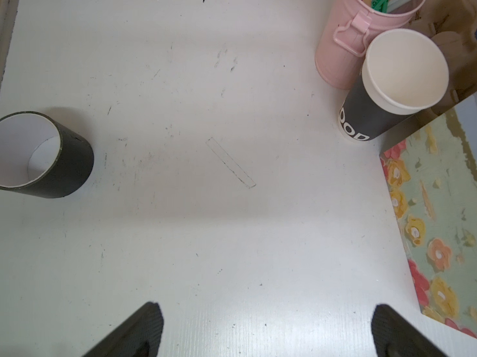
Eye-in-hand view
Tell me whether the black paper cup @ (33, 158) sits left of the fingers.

yes

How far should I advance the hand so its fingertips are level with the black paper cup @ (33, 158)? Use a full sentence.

Ignoring sideways offset, the black paper cup @ (33, 158) is ahead of the fingertips along the gripper's axis by 8.5 inches.

